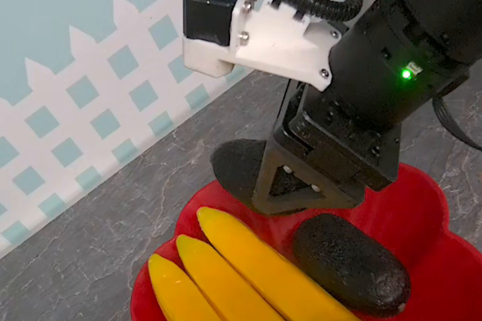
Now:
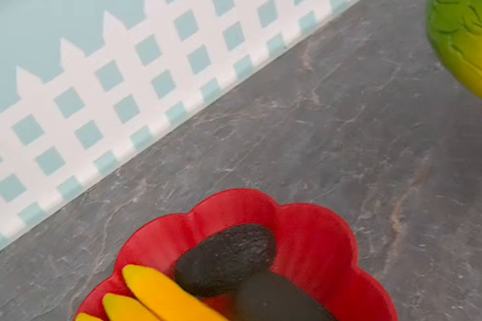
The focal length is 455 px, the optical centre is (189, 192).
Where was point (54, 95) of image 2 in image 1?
[108, 54]
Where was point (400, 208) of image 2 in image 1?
out of view
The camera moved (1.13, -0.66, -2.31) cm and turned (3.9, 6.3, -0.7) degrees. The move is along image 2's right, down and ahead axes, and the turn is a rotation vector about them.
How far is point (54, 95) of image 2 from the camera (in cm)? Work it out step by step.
In image 1: (108, 54)
Lens distortion: small, but non-square pixels can throw off triangulation
Depth by eye ~ 56.3 cm
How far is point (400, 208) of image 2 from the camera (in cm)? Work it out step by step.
In image 1: out of view, so can't triangulate
Depth by eye ~ 41.3 cm
